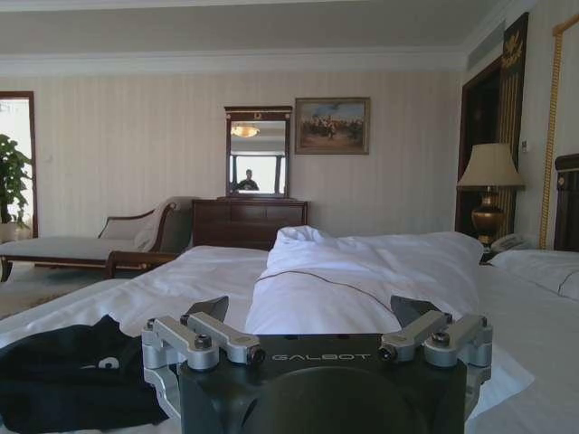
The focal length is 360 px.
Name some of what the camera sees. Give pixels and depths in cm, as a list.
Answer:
- T-shirt (77,374): 56.6 cm

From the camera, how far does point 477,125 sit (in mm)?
3468

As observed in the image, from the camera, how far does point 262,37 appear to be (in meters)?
3.48

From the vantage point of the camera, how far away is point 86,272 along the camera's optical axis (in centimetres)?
396.6

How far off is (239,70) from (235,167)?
1.06 metres

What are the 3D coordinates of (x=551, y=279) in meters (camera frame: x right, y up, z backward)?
(1.053, -0.236, -1.425)

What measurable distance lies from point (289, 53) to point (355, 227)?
1.99 meters

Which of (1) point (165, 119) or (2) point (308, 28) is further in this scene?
(1) point (165, 119)

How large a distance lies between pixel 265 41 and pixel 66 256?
9.572 ft

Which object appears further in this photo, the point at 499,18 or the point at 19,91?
the point at 19,91

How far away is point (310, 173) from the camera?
12.677 feet

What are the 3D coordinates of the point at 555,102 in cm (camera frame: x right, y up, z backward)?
(160.5, 71.9, -213.5)

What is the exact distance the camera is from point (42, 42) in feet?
11.98

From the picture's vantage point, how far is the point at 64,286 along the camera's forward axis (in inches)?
134.41

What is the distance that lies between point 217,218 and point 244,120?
1130 mm

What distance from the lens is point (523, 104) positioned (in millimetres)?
2487

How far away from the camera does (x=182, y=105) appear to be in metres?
3.94

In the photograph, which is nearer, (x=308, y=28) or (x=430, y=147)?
(x=308, y=28)
